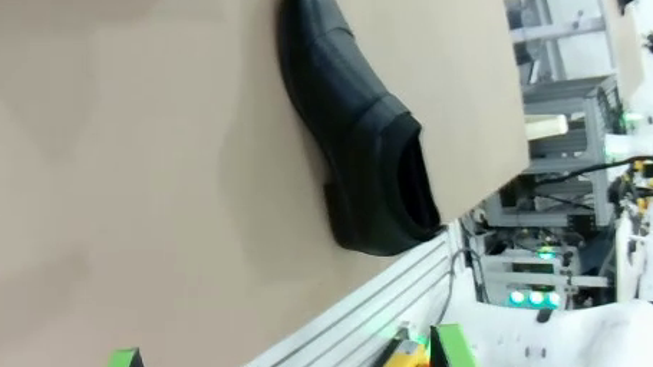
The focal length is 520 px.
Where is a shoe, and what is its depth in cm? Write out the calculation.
Position in the image: (383, 212)
Edges: (305, 125), (394, 96)
Size in pixels = sqrt((394 - 305)^2 + (125 - 96)^2) = 94 px
Actual size ≈ 8.3 cm
Depth = focal length * actual size / size in pixels = 520 * 8.3 / 94 = 45.9 cm
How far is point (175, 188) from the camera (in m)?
0.38
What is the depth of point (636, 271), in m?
2.12
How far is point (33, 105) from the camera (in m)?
0.30
